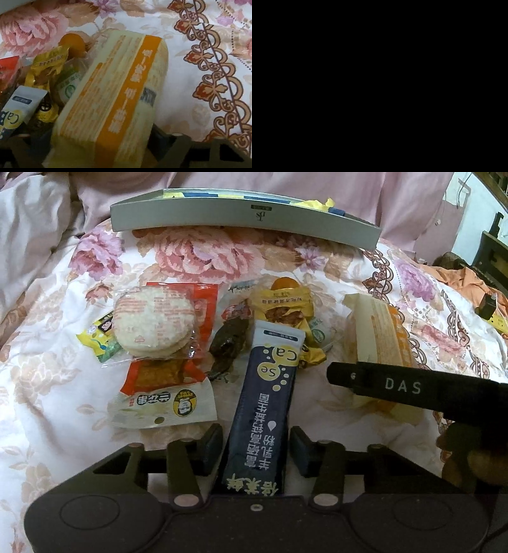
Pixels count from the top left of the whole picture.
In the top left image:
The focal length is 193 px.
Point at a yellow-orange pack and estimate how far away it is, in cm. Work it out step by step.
Pixel: (113, 97)
Edge pixels: (71, 97), (155, 118)
Apparent size = sqrt((155 - 71)**2 + (118 - 97)**2) = 87 px
Real size ~ 5.4 cm
Distance = focal length * real size / apparent size = 193 * 5.4 / 87 = 12.0 cm
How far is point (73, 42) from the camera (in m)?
0.235
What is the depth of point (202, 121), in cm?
13.5
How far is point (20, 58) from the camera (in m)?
0.274
